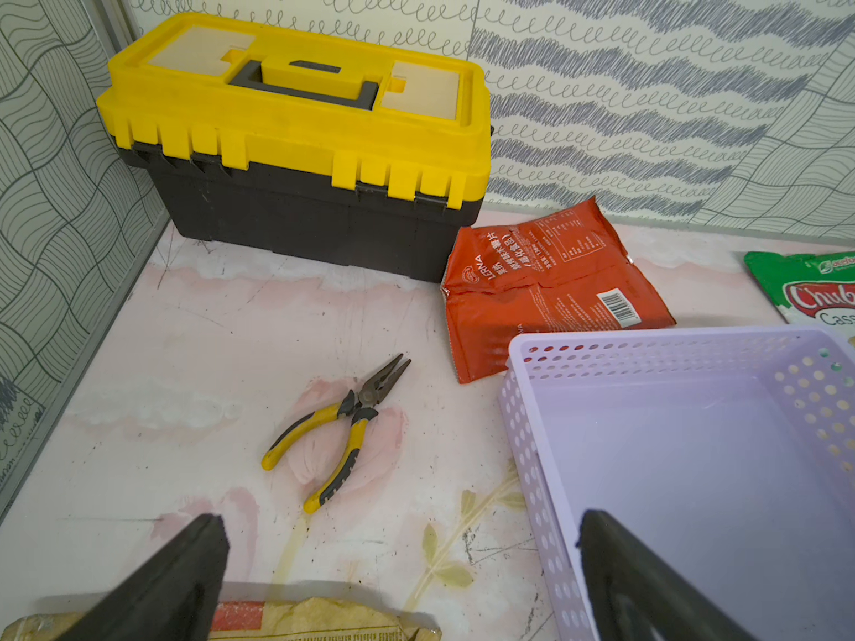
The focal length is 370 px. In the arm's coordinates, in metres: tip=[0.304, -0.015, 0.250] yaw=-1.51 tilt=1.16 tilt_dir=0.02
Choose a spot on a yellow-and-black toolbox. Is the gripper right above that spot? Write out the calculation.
Yellow-and-black toolbox: at (311, 146)
Where the gripper would land: (381, 606)
Gap right in the image ≈ -0.073 m
Gap up in the image ≈ 0.296 m
Image right, in the arm's axes = (cos(yaw), sin(yaw)) = (cos(-1.51), sin(-1.51)) = (0.061, -0.998)
Image up, in the arm's axes = (-sin(yaw), cos(yaw)) = (0.998, 0.061)
Move = gap right × image right + gap up × image up = -0.073 × (0.061, -0.998) + 0.296 × (0.998, 0.061) = (0.291, 0.091) m
Target = tip + move = (0.304, -0.015) + (0.291, 0.091) = (0.595, 0.076) m
Distance to move = √(0.291² + 0.091²) = 0.305 m
Lined up (within 0.02 m)? 0.305 ≥ 0.02, so no
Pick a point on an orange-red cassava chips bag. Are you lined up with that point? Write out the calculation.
Orange-red cassava chips bag: at (543, 274)
Where the gripper would land: (381, 606)
Gap right in the image ≈ 0.194 m
Gap up in the image ≈ 0.317 m
Image right, in the arm's axes = (cos(yaw), sin(yaw)) = (cos(-1.51), sin(-1.51)) = (0.061, -0.998)
Image up, in the arm's axes = (-sin(yaw), cos(yaw)) = (0.998, 0.061)
Move = gap right × image right + gap up × image up = 0.194 × (0.061, -0.998) + 0.317 × (0.998, 0.061) = (0.328, -0.174) m
Target = tip + move = (0.304, -0.015) + (0.328, -0.174) = (0.632, -0.189) m
Distance to move = √(0.328² + (-0.174)²) = 0.371 m
Lined up (within 0.02 m)? 0.371 ≥ 0.02, so no
